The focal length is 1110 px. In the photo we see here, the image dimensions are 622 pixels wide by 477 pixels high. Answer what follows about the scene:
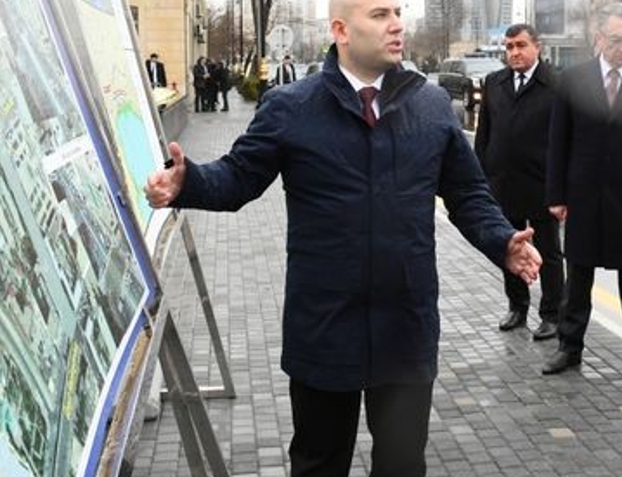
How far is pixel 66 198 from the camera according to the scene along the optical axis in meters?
2.06

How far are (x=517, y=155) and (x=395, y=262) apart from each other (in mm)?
3916

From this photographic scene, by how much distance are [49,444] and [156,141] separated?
3171 millimetres

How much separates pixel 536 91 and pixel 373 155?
397 centimetres

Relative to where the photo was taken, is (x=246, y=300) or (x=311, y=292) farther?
(x=246, y=300)

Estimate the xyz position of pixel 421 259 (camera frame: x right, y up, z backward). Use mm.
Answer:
(332, -62, -3299)

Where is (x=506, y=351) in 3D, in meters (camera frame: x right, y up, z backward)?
(1.19, -0.68, -6.69)

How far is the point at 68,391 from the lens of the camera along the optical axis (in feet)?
5.72

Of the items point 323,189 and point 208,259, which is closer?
point 323,189

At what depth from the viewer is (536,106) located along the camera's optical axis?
6.92 metres

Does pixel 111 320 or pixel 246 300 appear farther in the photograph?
pixel 246 300

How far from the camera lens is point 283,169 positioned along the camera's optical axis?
340cm

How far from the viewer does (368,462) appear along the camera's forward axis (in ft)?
16.2

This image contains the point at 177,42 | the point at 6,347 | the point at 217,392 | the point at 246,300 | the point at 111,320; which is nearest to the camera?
the point at 6,347

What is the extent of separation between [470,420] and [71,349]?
12.6ft

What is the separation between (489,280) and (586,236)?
2.96 m

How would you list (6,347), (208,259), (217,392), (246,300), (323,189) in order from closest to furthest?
(6,347) → (323,189) → (217,392) → (246,300) → (208,259)

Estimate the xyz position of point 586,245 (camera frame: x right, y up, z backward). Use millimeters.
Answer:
(1521, -39, -6047)

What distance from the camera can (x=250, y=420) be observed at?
5.54 m

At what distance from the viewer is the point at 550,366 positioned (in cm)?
615

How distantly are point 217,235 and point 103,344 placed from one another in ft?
31.5

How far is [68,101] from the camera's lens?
7.70ft

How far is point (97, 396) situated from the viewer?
6.44ft
